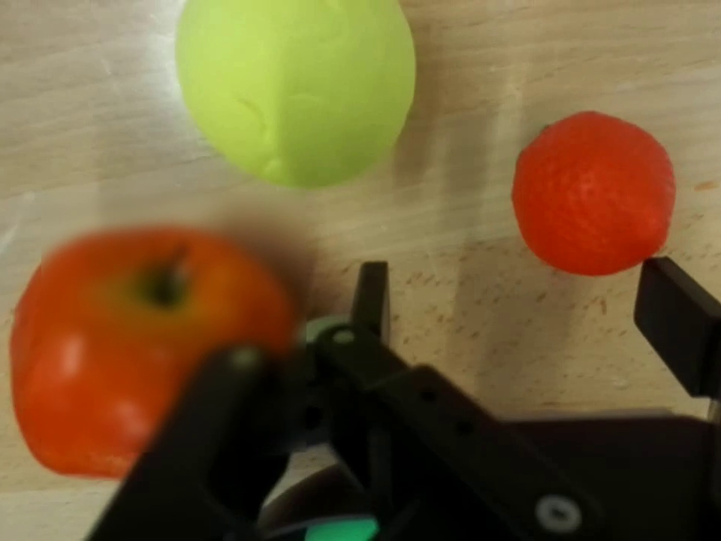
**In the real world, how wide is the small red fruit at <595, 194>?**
The small red fruit at <595, 194>: about 4.1 cm.

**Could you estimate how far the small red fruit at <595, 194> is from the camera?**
Estimated at 13.4 cm.

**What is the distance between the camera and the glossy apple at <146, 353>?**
About 13.9 cm from the camera.

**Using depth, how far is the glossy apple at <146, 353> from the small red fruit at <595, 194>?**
11.9 cm or so.

